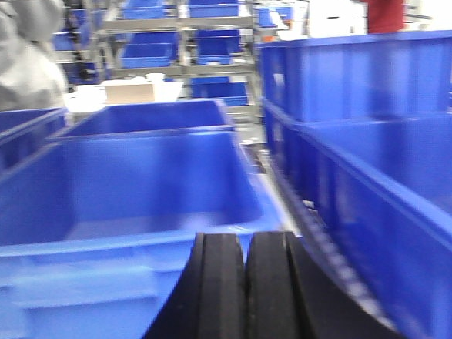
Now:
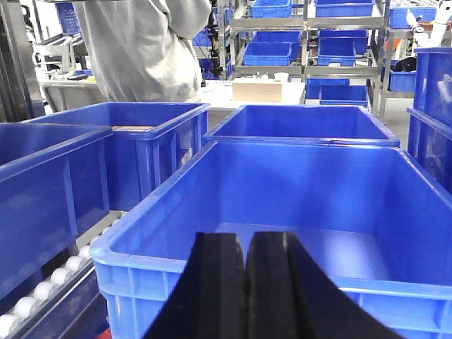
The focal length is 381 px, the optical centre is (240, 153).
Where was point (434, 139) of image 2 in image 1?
[278, 123]
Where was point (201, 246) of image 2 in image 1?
on the gripper
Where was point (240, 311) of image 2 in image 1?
on the gripper
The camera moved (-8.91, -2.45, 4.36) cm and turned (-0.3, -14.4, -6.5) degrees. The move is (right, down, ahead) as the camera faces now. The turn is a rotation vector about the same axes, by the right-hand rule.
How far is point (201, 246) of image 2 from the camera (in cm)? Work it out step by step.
Same point in image 1: it moves with the camera, so can't triangulate
Depth by eye: about 10.5 cm
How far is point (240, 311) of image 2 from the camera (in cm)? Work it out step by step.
Same point in image 1: it moves with the camera, so can't triangulate
Depth by eye: about 8.0 cm
